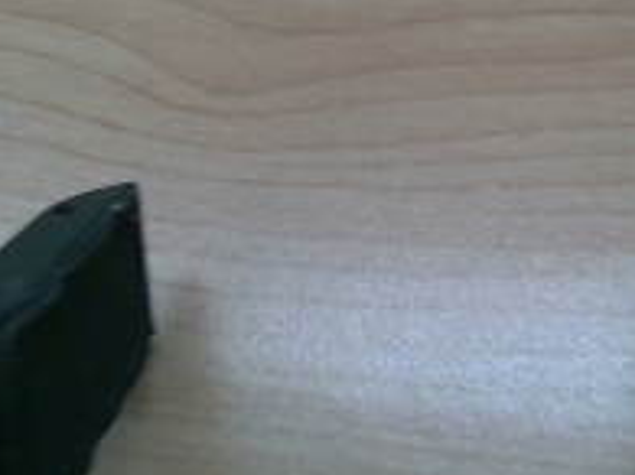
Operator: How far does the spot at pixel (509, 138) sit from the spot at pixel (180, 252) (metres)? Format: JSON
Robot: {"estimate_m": 0.057}
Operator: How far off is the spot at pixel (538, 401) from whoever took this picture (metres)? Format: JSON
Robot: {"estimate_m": 0.101}
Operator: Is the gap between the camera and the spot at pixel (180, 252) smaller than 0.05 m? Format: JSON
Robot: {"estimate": false}
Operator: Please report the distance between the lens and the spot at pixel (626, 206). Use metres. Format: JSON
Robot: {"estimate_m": 0.111}
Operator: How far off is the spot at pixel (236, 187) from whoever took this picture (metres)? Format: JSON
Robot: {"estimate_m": 0.119}
